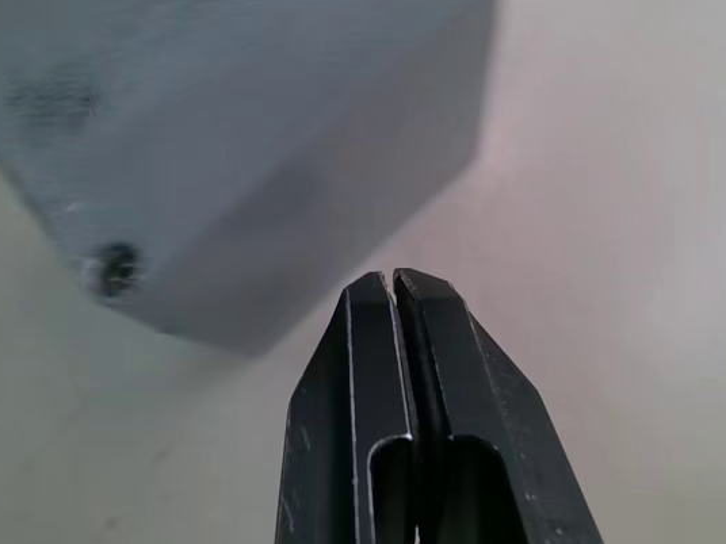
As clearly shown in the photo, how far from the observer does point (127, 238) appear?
0.249 ft

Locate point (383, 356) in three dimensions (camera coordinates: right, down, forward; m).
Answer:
(0.003, 0.011, 0.068)

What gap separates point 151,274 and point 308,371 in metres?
0.027

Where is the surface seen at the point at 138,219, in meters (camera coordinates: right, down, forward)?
(-0.033, -0.008, 0.077)

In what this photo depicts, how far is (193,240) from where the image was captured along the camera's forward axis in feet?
0.250

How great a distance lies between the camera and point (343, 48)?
79mm

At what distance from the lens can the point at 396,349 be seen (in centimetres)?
6.9

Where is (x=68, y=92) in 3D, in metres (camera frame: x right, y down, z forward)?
(-0.048, -0.029, 0.083)

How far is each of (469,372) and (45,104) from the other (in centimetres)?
7.8

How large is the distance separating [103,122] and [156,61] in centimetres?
1.3

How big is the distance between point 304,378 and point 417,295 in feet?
0.068

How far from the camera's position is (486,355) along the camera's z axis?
0.071 metres

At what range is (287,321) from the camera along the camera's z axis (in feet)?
0.390

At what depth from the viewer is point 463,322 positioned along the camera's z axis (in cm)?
7.4

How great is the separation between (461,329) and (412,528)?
0.026 meters

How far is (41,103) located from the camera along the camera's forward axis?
0.272 feet

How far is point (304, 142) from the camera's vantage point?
7.7 cm
